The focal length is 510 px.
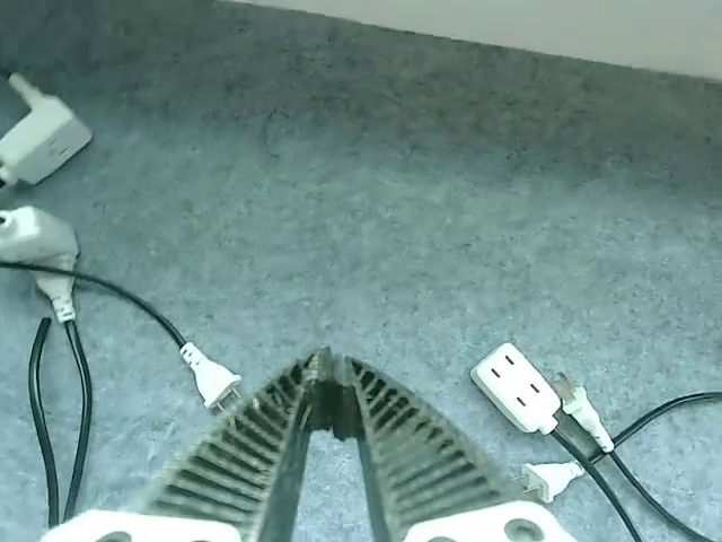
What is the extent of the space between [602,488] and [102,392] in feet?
1.00

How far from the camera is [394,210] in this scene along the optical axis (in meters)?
0.35

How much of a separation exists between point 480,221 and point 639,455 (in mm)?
179

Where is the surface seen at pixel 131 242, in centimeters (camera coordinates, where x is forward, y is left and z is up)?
(33.0, 15.7, 1.9)

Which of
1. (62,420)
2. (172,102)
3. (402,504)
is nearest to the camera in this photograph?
(402,504)

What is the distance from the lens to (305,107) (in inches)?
14.21

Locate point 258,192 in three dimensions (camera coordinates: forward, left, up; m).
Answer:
(0.344, 0.078, 0.053)

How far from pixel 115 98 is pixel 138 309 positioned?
150 millimetres

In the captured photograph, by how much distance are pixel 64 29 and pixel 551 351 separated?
1.330 ft

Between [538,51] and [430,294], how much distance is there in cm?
20.7

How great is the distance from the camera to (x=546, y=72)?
0.38 meters

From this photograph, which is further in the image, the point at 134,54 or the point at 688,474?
the point at 134,54

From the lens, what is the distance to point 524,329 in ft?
1.09

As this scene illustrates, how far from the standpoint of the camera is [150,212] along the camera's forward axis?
0.34 meters

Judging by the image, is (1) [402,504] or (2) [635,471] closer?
(1) [402,504]

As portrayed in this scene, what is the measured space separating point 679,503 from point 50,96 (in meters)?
0.47

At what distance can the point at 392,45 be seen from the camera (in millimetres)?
377

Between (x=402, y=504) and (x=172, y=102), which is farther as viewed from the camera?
(x=172, y=102)

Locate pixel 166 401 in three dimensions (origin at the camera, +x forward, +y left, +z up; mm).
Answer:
(307, 125, -78)

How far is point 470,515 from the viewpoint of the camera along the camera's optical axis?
7.6 centimetres

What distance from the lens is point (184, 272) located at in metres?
0.33

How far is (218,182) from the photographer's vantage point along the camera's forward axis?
0.34 meters

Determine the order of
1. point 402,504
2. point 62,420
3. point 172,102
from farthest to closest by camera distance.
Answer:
point 172,102, point 62,420, point 402,504
